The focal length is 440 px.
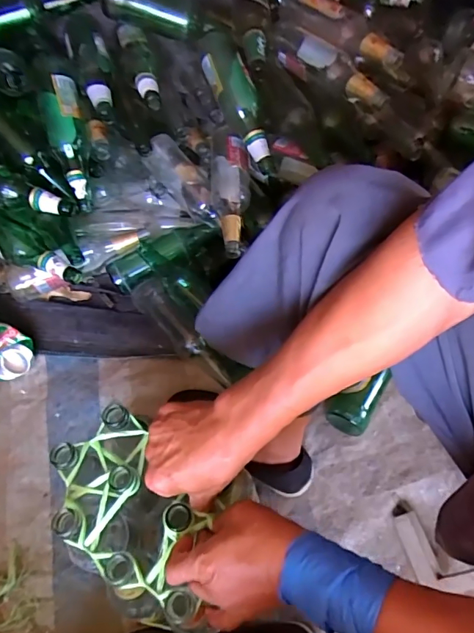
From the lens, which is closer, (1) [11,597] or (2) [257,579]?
(2) [257,579]

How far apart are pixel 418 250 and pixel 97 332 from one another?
655mm

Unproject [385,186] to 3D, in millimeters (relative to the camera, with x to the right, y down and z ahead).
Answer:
(116, -102, 346)

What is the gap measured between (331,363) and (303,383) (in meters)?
0.029

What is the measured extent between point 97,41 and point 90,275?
15.80 inches

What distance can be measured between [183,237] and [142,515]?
1.583 ft

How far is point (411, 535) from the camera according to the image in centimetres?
62.7

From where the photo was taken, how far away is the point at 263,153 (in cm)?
73.2

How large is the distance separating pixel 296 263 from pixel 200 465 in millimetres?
191

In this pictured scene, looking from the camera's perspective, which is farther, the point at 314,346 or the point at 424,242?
the point at 314,346

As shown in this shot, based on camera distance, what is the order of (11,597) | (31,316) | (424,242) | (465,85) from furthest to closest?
(31,316)
(465,85)
(11,597)
(424,242)

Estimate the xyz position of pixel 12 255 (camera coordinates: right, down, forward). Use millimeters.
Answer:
(-383, -103, 754)

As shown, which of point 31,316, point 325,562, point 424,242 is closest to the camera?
point 424,242

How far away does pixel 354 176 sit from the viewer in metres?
0.354

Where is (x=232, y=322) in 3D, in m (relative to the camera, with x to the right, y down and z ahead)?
(-0.004, 0.007, 0.488)

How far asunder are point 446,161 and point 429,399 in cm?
54.1

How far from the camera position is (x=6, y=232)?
0.750 meters

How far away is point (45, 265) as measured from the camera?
2.364 ft

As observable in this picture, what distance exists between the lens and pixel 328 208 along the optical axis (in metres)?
0.343

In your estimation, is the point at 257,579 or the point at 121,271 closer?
the point at 257,579

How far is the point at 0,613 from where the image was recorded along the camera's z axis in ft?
1.982

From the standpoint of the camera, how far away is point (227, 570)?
0.354 meters

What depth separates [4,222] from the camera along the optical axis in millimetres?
747
